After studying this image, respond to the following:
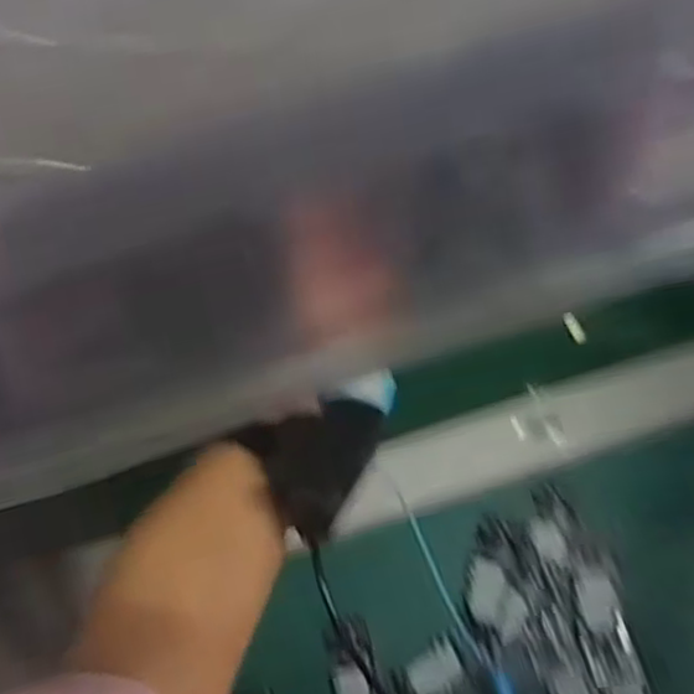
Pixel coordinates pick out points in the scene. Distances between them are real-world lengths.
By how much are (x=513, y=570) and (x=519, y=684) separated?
2.56 inches

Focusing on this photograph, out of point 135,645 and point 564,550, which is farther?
point 564,550

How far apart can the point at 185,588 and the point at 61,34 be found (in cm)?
29.9

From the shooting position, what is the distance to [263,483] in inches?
15.88

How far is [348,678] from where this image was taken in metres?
0.52

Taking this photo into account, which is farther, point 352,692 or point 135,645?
point 352,692

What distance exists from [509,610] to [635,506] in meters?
0.10

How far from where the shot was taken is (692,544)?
519mm

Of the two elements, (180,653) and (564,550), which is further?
(564,550)

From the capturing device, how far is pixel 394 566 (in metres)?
0.54

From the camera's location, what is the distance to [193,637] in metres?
0.35

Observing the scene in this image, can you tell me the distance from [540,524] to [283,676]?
18.4 centimetres

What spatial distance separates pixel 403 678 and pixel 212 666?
8.02 inches

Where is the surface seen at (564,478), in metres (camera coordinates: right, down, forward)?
(0.136, 0.083, 0.559)

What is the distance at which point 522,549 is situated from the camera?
54.4 cm

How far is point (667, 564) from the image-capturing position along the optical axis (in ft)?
1.73

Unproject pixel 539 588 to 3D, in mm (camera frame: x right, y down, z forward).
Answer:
(115, 146, 536)

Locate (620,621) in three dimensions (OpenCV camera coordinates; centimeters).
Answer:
(16.1, 16.4, 53.3)

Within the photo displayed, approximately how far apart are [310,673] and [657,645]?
205mm

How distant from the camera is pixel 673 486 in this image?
0.52m

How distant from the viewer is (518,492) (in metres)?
0.55
